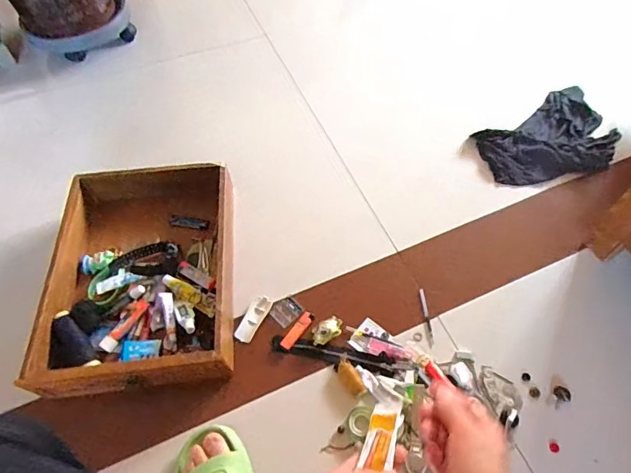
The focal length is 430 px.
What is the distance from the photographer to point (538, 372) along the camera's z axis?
70.8 cm

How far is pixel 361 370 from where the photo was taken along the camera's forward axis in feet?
2.392

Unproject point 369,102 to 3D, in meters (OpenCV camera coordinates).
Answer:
(0.149, -0.368, 1.184)

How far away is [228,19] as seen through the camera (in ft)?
4.590

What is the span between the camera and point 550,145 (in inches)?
37.45

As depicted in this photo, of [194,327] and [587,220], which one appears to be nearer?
[194,327]

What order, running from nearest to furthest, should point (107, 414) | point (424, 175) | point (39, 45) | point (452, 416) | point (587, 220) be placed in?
point (452, 416) → point (107, 414) → point (587, 220) → point (424, 175) → point (39, 45)

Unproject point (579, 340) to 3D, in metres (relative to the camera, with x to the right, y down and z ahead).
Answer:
(0.458, 0.180, 0.726)

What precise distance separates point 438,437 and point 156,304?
0.546 metres

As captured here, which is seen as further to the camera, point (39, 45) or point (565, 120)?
point (39, 45)

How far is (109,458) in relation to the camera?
656 mm

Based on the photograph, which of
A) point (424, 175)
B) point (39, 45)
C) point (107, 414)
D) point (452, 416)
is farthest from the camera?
point (39, 45)

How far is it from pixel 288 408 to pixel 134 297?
331mm

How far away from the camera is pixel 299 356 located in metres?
0.760

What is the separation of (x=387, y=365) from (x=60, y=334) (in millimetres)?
553

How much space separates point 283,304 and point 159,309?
214 millimetres

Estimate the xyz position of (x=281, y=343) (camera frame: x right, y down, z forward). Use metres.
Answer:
(-0.058, 0.184, 0.751)

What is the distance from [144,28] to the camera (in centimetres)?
128.2

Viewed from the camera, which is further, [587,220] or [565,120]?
[565,120]

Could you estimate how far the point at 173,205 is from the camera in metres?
0.898

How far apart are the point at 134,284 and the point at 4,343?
280 millimetres

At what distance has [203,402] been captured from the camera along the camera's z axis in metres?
0.716

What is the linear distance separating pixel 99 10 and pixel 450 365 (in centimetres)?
122.2
